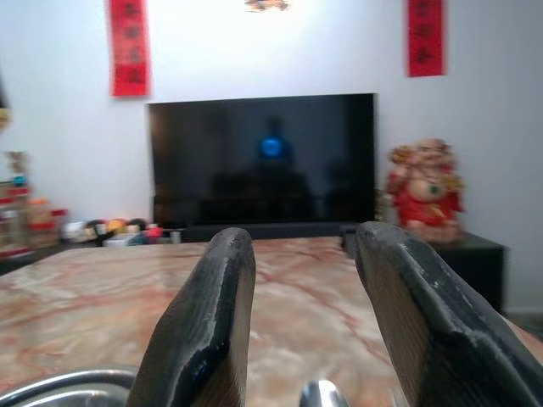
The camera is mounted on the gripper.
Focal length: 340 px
Question: What distance is the spot at (63, 306) from the camera at, in inches? Roughly is fine. Just the number.
Answer: 21

Question: Guess how far the spot at (387, 274) is from the lens. Give it in inches. Roughly is fine. Just the number.
Answer: 3

Question: I'd like to know which is nearer the camera: the spot at (319, 281) or the spot at (90, 330).
Answer: spot at (90, 330)

Question: Depth of the spot at (181, 259) from the viewer, in inches? Roughly is fine. Just the number.
Answer: 31

